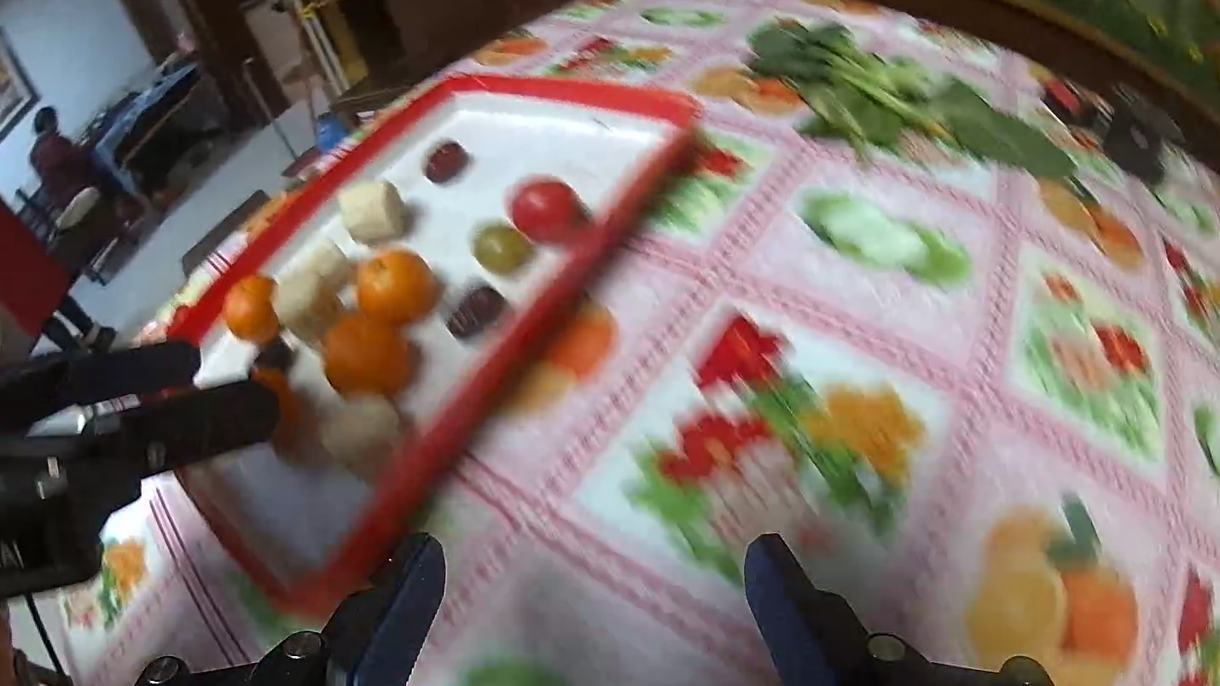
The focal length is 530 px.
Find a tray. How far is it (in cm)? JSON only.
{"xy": [305, 529], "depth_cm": 18.0}
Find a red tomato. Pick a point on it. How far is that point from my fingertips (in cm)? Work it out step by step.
Where the fingertips would meet: pixel (592, 548), depth ≈ 12.9 cm
Red tomato: pixel (548, 210), depth ≈ 21.5 cm
Ahead = object depth - fingertip depth = 21.5 - 12.9 = 8.6 cm
Right of the fingertips ≈ -1.8 cm
Down from the fingertips ≈ -12.0 cm
Straight-line distance = √(ahead² + right² + down²) = √(8.6² + (-1.8)² + (-12.0)²) = 14.9 cm
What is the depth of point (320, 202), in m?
0.28
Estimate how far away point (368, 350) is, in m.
0.18
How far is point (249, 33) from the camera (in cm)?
227.2
